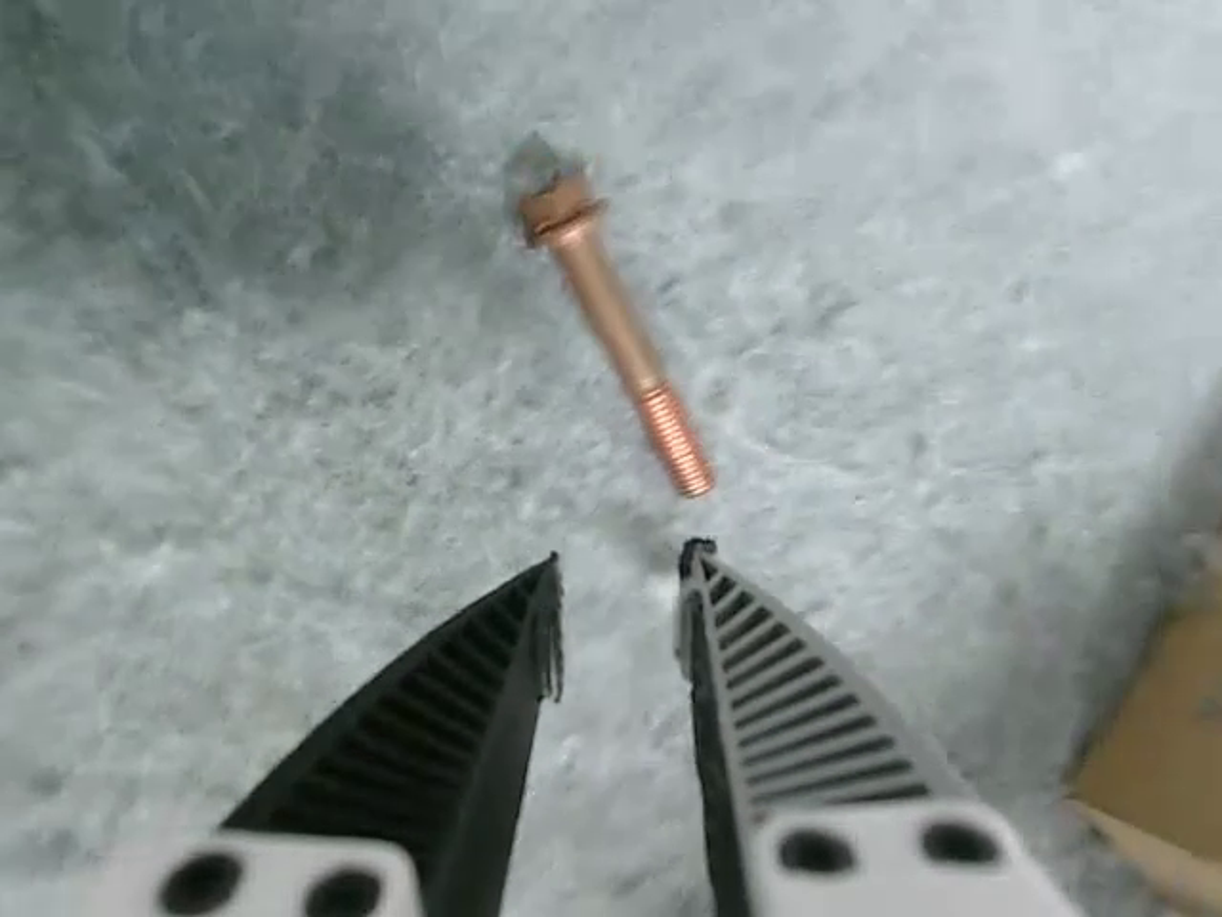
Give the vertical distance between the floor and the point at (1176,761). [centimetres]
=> It's 2.5cm up.
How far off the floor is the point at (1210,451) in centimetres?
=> It's 0.0cm up.
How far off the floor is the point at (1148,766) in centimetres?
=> Its height is 1.9cm.
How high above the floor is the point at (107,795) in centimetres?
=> Its height is 0.0cm.
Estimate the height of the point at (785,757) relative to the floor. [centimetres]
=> Its height is 10.8cm.
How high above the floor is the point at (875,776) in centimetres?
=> Its height is 11.4cm.
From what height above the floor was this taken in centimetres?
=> The camera is at 18.0cm.
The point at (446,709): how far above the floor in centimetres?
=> It's 8.0cm up.
